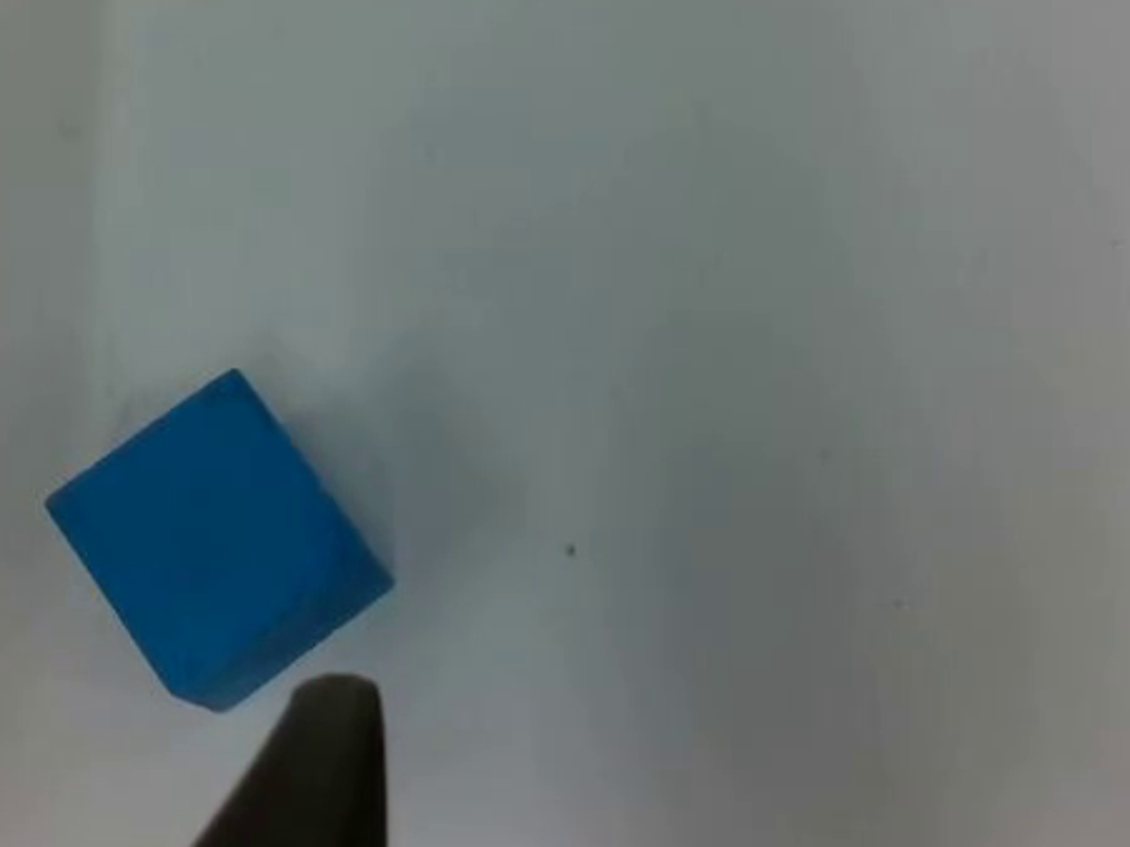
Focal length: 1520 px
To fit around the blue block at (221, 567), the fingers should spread 4.9 centimetres.
